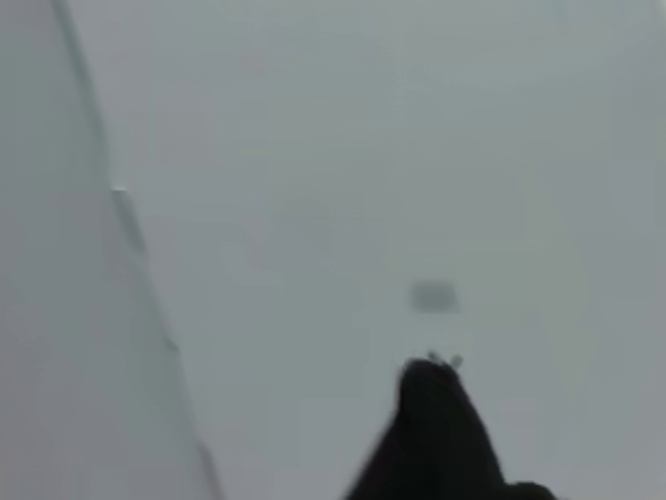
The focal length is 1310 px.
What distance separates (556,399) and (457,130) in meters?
0.20

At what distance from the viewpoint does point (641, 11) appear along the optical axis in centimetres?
90.2

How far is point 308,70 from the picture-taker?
947mm

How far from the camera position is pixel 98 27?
3.220 feet

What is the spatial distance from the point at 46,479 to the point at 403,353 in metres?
0.27

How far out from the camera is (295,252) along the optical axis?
95.3 cm

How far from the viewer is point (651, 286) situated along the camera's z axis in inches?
35.55

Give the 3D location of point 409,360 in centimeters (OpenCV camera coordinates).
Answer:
(5.3, 7.7, 93.6)

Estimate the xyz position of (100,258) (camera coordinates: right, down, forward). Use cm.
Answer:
(-16.6, 0.7, 93.6)

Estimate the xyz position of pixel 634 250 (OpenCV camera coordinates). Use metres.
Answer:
(0.202, -0.001, 0.904)

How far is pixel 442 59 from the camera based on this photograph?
0.93 meters

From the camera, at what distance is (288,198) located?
953 mm

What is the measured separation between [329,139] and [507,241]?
0.14m

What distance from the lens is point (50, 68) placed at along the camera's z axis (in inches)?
37.53

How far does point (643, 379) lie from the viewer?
90.5cm

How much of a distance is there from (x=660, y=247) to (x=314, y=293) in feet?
0.78

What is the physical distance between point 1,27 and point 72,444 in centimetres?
29.6

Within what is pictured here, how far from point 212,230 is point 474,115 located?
20.8 centimetres
